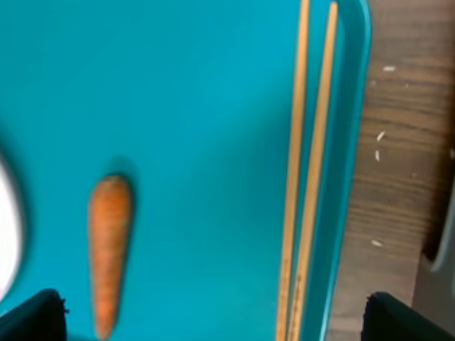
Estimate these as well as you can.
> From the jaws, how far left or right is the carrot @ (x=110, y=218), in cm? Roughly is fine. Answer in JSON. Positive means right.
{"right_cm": -7}
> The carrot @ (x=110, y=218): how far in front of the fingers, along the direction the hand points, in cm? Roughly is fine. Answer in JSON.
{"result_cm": 17}
